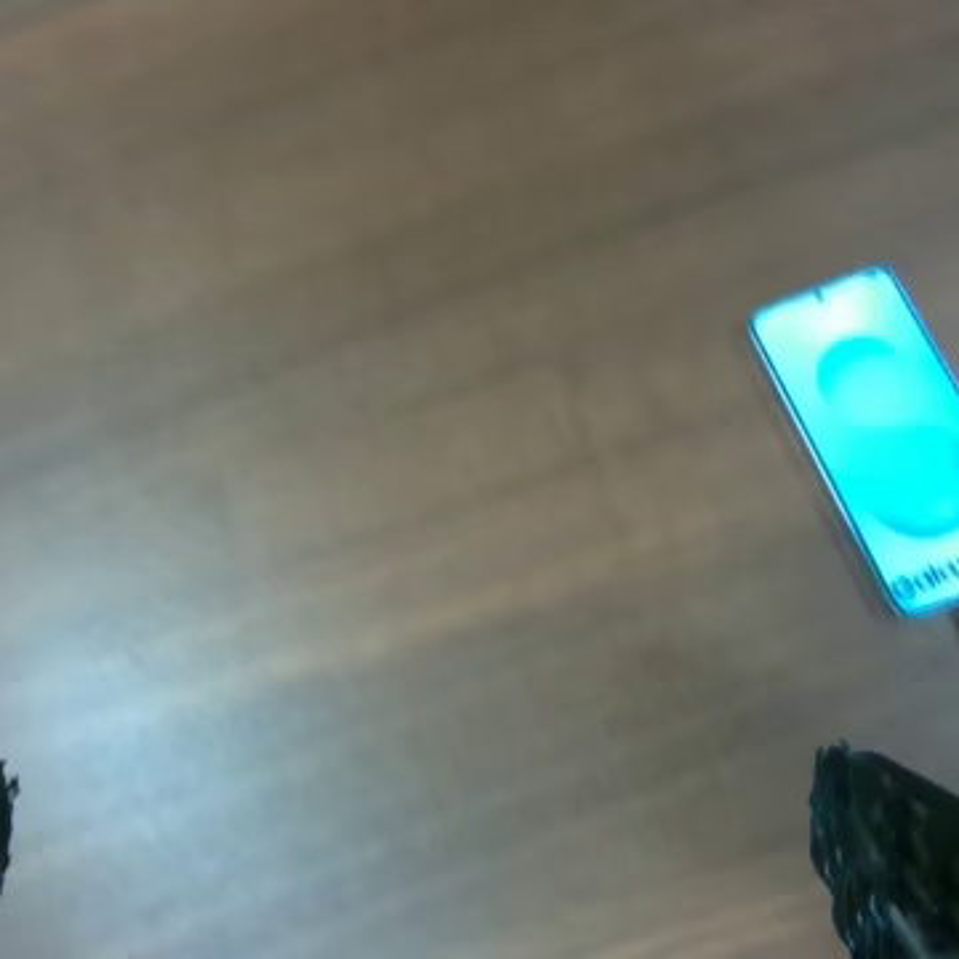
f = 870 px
To bring the tool in line with the phone located at (x=944, y=523), nudge it right.
Moving straight along its axis, the tool tip reaches the level of the phone located at (x=944, y=523) after 24cm.
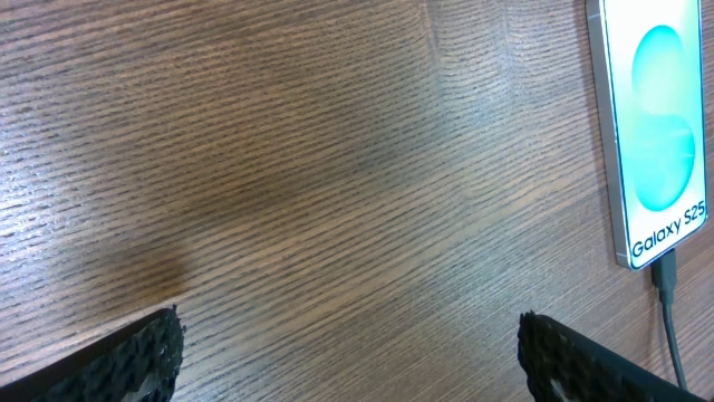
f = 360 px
To bring the tool in line with the phone located at (x=645, y=31), nudge it right.
Moving straight along its axis, the tool tip reaches the level of the phone located at (x=645, y=31) after 12cm.
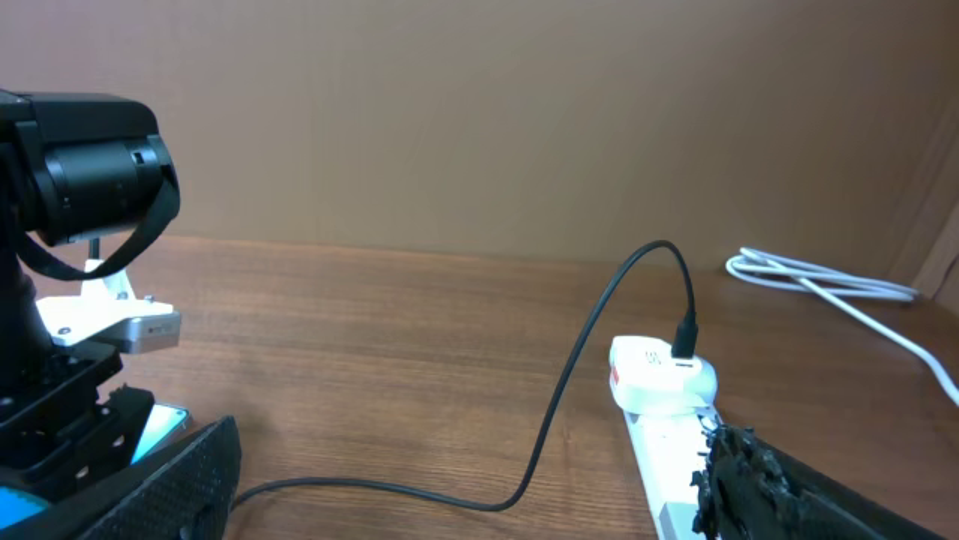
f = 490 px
To bring the tool in line with the phone located at (x=168, y=420), nudge it left.
Moving straight along its axis, the tool tip reaches the level of the phone located at (x=168, y=420) after 18cm.
